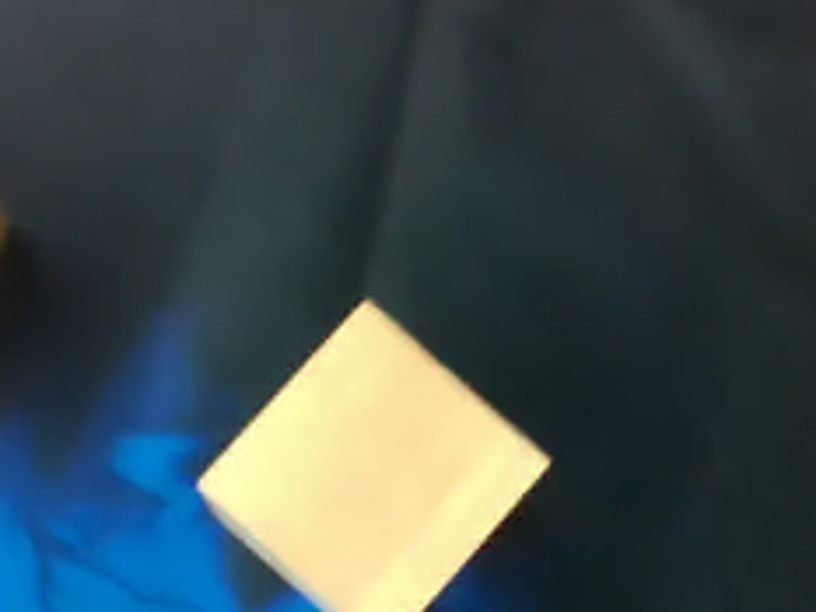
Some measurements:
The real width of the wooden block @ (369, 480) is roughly 5.8 centimeters.
